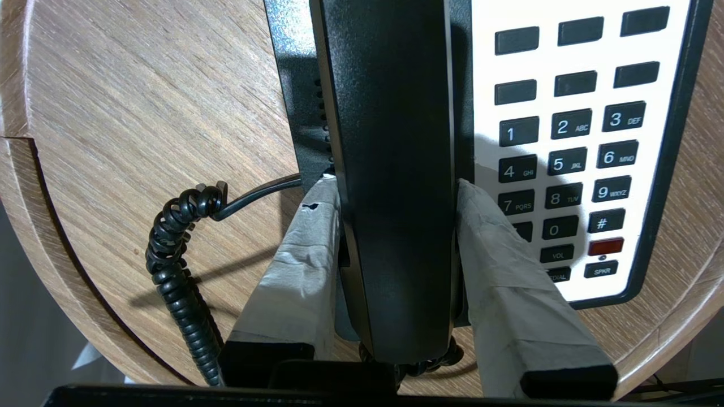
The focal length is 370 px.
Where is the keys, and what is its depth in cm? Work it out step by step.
Position in the image: (571, 159)
Edge pixels: (548, 164), (586, 158)
Apparent span = sqrt((586 - 548)^2 + (164 - 158)^2) = 38 px
Real span: about 1.4 cm
Depth = focal length * real span / apparent span = 370 * 1.4 / 38 = 13.6 cm
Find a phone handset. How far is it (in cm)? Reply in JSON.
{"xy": [390, 142], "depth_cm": 12.2}
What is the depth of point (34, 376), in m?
0.373
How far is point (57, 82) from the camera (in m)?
0.174
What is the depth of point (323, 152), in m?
0.157
